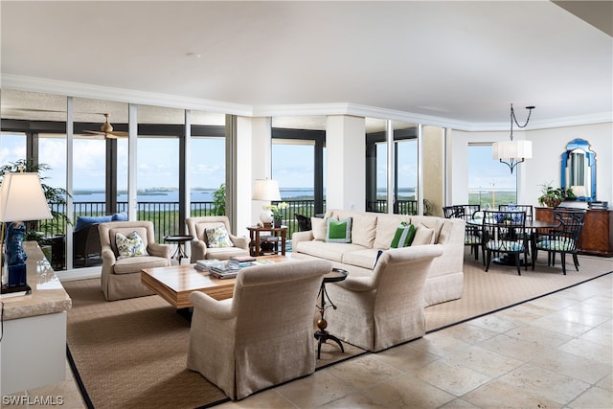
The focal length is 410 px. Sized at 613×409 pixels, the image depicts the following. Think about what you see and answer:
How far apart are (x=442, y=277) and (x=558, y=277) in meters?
2.46

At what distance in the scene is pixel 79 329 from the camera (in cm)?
384

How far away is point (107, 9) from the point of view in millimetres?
3318

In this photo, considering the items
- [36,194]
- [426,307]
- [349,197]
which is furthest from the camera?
[349,197]

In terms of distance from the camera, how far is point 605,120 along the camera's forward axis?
8.01 metres

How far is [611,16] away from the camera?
2.11 meters

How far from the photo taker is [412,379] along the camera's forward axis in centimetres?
289

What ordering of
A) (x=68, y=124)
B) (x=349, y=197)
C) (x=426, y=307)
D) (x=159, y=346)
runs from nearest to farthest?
(x=159, y=346) → (x=426, y=307) → (x=68, y=124) → (x=349, y=197)

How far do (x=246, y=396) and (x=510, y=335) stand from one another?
8.18 ft

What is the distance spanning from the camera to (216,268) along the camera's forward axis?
417 cm

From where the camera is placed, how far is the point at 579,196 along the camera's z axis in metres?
8.37

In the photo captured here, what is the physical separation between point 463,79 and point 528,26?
184 cm

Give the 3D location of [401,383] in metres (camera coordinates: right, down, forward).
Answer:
(0.65, 1.23, 2.83)

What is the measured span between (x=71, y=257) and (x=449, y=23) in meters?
5.73

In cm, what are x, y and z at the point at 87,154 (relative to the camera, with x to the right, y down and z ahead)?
(-326, -74, 616)

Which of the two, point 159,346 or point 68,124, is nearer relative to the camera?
point 159,346

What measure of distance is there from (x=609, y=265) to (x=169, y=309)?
6.97 m

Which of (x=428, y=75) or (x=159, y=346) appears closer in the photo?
(x=159, y=346)

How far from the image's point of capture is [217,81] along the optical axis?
5.68m

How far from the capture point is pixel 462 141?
374 inches

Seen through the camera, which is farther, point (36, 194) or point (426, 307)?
point (426, 307)

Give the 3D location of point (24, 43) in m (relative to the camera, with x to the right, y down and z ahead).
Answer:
(-2.82, -1.61, 4.14)

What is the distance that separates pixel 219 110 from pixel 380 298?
5028 millimetres
